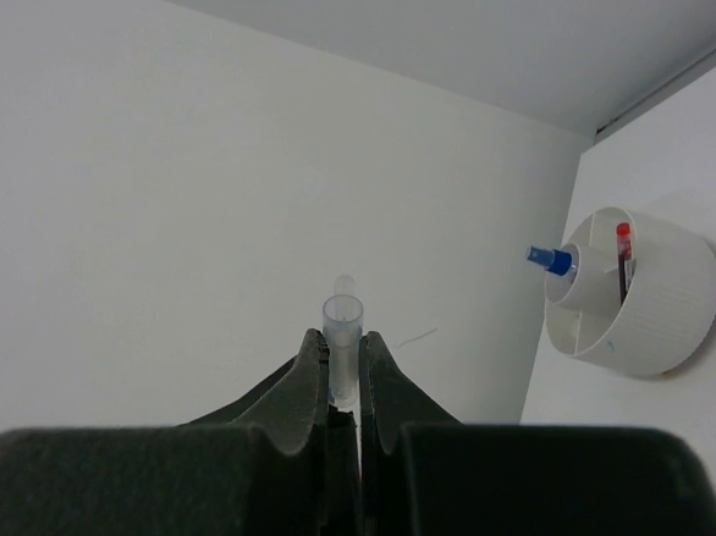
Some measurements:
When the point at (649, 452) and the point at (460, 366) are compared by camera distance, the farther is the point at (460, 366).
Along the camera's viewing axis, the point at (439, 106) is 32.8 inches out.
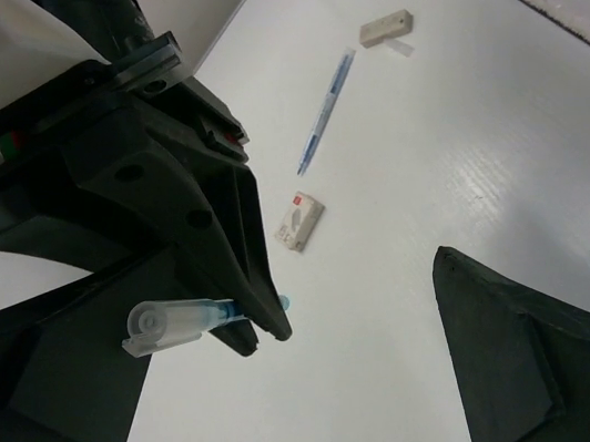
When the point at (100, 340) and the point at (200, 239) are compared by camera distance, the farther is the point at (200, 239).
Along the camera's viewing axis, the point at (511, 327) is 3.5 inches out.
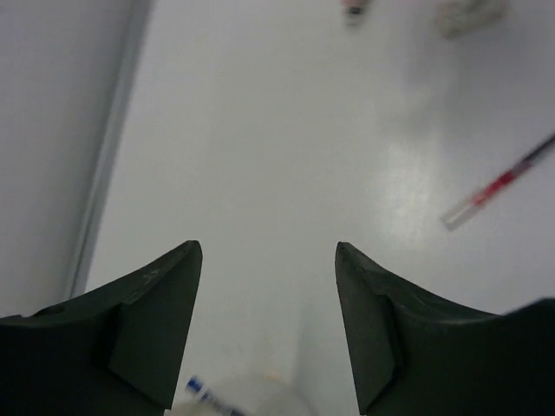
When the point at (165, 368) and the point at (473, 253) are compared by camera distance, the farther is the point at (473, 253).
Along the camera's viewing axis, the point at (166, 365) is 4.3 inches out.
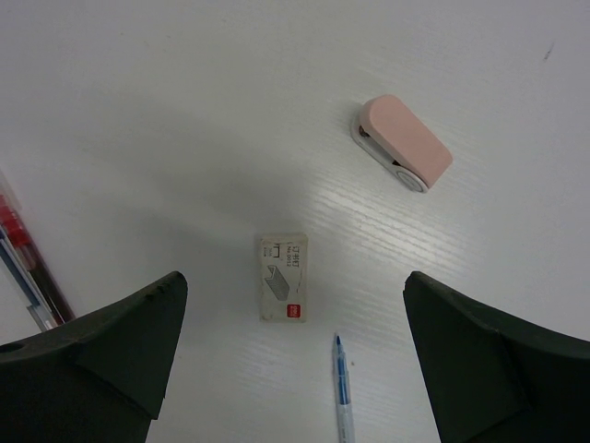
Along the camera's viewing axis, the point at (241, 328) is 9.6 inches out.
